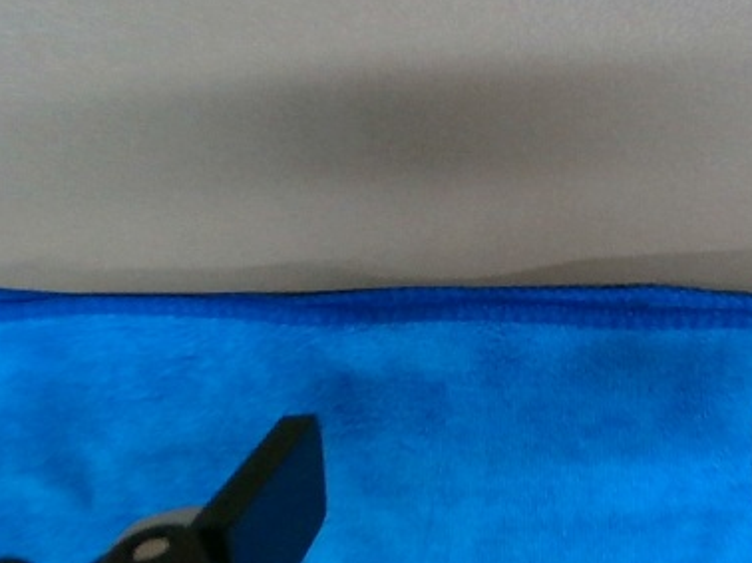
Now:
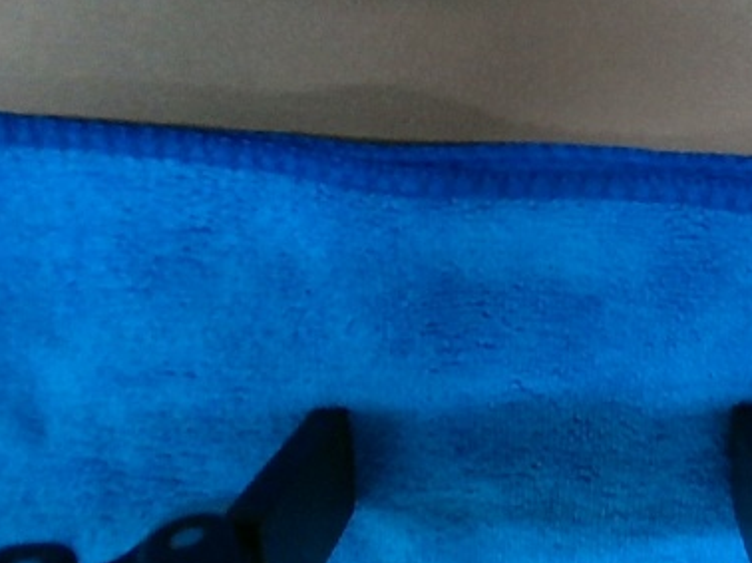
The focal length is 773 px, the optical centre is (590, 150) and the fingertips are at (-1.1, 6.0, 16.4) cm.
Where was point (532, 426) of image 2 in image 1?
[411, 470]
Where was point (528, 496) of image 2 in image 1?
[413, 519]
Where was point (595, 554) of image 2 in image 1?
[462, 558]
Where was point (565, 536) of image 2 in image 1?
[441, 546]
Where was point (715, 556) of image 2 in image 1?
[544, 556]
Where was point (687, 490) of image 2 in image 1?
[518, 509]
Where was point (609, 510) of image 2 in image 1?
[468, 526]
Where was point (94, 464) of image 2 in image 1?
[125, 518]
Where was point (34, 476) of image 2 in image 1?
[86, 530]
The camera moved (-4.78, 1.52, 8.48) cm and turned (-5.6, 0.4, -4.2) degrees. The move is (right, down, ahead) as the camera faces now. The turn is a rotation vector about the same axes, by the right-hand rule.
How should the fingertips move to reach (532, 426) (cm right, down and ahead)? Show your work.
Match in image 1: (411, 470)
Lens distortion: small
With the camera's turn undone = (411, 470) rotated by (5.6, -0.4, 4.2) degrees = (392, 372)
Disparity in x = 392 - 532 = -140 px
Pixels from centre = 392 - 590 = -198 px
Depth = (focal length * move right - pixels from centre * move ahead) / disparity = (773 * (-4.78) - (-198) * 8.48) / (-140) = (-3694.94 - (-1679.04)) / (-140) = -2015.9 / (-140) = 14.4 cm
Right of the camera = (x - centre x) * depth / focal length = (532 - 590) * 14.4 / 773 = -1.1 cm
Down from the camera = (y - centre y) * depth / focal length = (426 - 150) * 14.4 / 773 = 5.1 cm
From the fingertips = (right, down, depth) - fingertips = (-1.1, 5.1, 14.4) - (-1.1, 6.0, 16.4) = (0.0, -0.9, -2.0) cm
Between the fingers? maybe
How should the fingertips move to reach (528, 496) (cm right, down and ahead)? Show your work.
Match in image 1: (413, 519)
Lens distortion: small
With the camera's turn undone = (413, 519) rotated by (5.6, -0.4, 4.2) degrees = (392, 417)
Disparity in x = 392 - 528 = -136 px
Pixels from centre = 392 - 590 = -198 px
Depth = (focal length * move right - pixels from centre * move ahead) / disparity = (773 * (-4.78) - (-198) * 8.48) / (-136) = (-3694.94 - (-1679.04)) / (-136) = -2015.9 / (-136) = 14.8 cm
Right of the camera = (x - centre x) * depth / focal length = (528 - 590) * 14.8 / 773 = -1.2 cm
Down from the camera = (y - centre y) * depth / focal length = (496 - 150) * 14.8 / 773 = 6.6 cm
From the fingertips = (right, down, depth) - fingertips = (-1.2, 6.6, 14.8) - (-1.1, 6.0, 16.4) = (-0.1, 0.6, -1.6) cm
Between the fingers? yes
